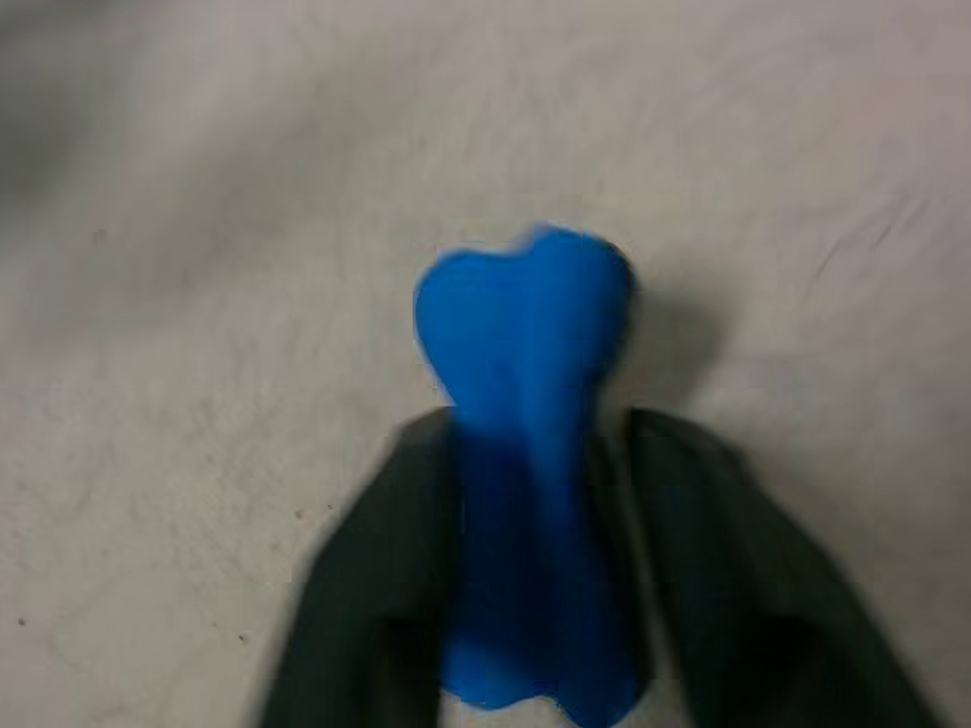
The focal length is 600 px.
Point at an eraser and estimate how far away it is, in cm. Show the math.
Pixel: (531, 457)
Edges: (523, 243), (533, 695)
Apparent size = sqrt((533 - 523)^2 + (695 - 243)^2) = 452 px
Real size: about 6.7 cm
Distance from the camera = focal length * real size / apparent size = 600 * 6.7 / 452 = 8.9 cm
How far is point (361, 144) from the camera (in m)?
0.16
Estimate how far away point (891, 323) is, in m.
0.11
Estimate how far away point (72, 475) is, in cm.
14.5
